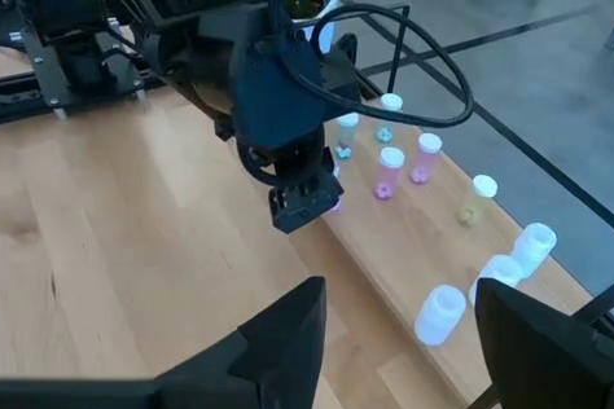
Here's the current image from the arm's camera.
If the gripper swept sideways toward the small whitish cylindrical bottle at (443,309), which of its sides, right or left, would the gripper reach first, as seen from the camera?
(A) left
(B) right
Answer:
A
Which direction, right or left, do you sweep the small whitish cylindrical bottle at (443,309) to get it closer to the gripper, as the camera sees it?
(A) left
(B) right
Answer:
A
